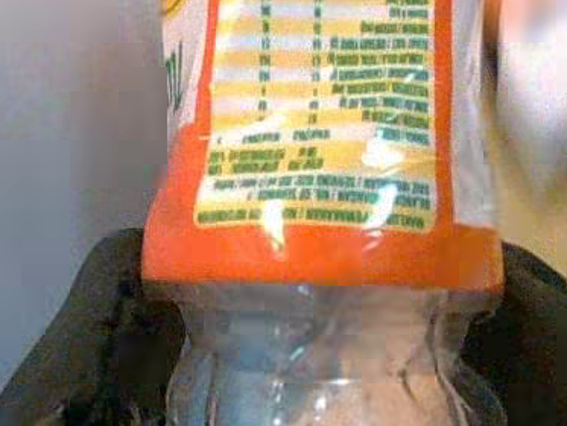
From the viewpoint of this photo, the surface at (189, 288) is 6.8 centimeters away.
The direct distance between the surface at (201, 95) and the surface at (478, 178) works out to 3.3 centimeters.
The distance of the surface at (269, 343) from the surface at (189, 288) is about 1.1 centimeters.
The vector from the surface at (169, 236) to the surface at (227, 89) has a length of 1.8 centimeters.
The surface at (269, 343) is at a depth of 6.8 centimeters.
Seen from the camera, the surface at (169, 236) lies at a depth of 6.9 centimeters.
